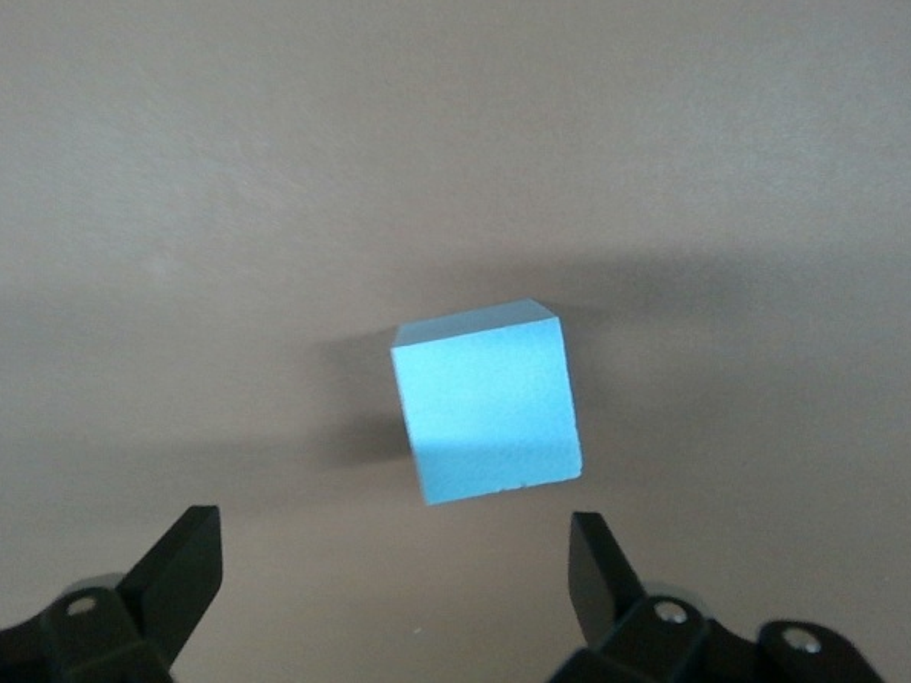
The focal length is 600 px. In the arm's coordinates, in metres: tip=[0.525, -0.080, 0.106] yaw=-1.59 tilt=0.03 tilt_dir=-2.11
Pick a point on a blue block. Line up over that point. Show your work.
Blue block: pixel (481, 375)
Where the gripper would land: (404, 431)
Error right in the picture: about 0.028 m
Error up in the picture: about 0.040 m
Picture right, in the arm's axes = (cos(yaw), sin(yaw)) = (cos(-1.59), sin(-1.59)) = (-0.019, -1.000)
Picture up, in the arm's axes = (-sin(yaw), cos(yaw)) = (1.000, -0.019)
Move = error right * picture right + error up * picture up = 0.028 * (-0.019, -1.000) + 0.040 * (1.000, -0.019) = (0.039, -0.029) m
Goal = tip + move = (0.525, -0.080) + (0.039, -0.029) = (0.564, -0.109) m
Length of the move = sqrt(0.039^2 + (-0.029)^2) = 0.049 m
Lined up before moving (within 0.02 m)? 0.049 >= 0.02, so no
